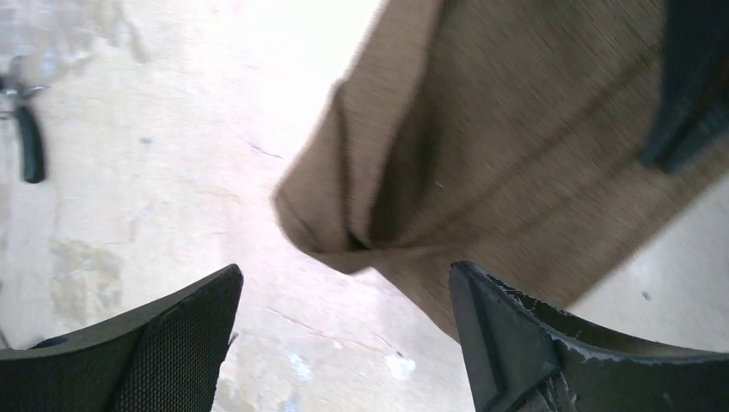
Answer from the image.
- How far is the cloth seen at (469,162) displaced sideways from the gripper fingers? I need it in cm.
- 6.0 centimetres right
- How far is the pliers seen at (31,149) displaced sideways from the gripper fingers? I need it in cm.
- 25.6 centimetres left
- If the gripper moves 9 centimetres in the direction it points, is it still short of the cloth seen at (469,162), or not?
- no
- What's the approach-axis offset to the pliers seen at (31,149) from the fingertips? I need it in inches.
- roughly 5.7 inches
